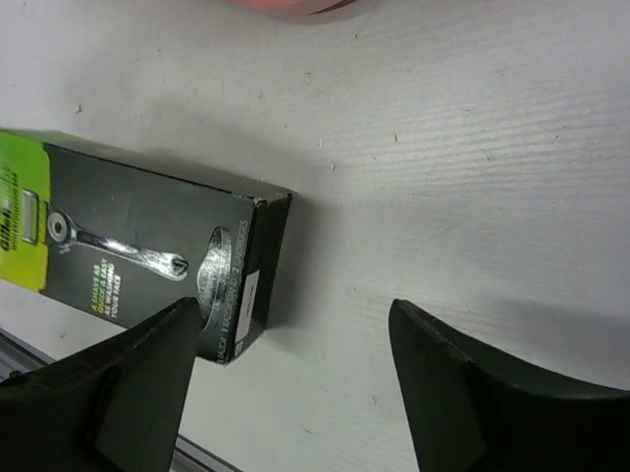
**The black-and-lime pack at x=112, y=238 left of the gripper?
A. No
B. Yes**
B

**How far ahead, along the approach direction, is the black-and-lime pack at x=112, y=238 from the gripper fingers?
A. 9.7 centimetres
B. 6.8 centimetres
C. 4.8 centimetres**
B

